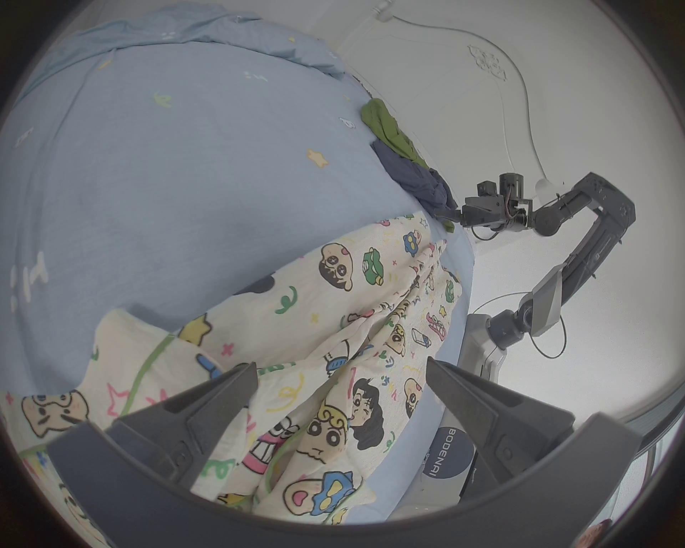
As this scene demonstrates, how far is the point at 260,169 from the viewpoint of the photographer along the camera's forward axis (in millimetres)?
171

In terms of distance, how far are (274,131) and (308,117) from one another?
116 millimetres

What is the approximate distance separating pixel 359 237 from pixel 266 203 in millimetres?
106

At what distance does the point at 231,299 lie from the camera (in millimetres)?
109

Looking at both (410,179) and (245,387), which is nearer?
(245,387)

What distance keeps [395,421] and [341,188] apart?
0.946 feet

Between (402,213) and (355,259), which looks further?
(402,213)

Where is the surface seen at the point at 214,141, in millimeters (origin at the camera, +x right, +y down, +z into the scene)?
(-133, -139, 144)

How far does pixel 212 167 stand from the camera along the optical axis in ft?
0.448

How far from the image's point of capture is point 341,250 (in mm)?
184

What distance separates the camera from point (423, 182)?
407 millimetres

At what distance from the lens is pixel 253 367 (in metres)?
0.085

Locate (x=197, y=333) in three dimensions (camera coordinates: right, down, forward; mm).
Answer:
(-86, 35, 90)

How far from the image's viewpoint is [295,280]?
0.460 feet

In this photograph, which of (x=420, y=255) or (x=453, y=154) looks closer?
(x=420, y=255)

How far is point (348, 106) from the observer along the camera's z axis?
0.426 metres

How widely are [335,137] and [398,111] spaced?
74.4 centimetres

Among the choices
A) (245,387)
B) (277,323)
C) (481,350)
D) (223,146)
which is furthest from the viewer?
(481,350)

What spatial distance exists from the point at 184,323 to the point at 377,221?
0.865 ft

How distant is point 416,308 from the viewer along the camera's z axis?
0.749 ft

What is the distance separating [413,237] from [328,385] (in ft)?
0.857

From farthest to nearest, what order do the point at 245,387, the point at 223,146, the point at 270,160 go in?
the point at 270,160, the point at 223,146, the point at 245,387

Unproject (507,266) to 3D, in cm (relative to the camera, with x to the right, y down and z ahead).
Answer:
(75.8, -3.5, 67.4)
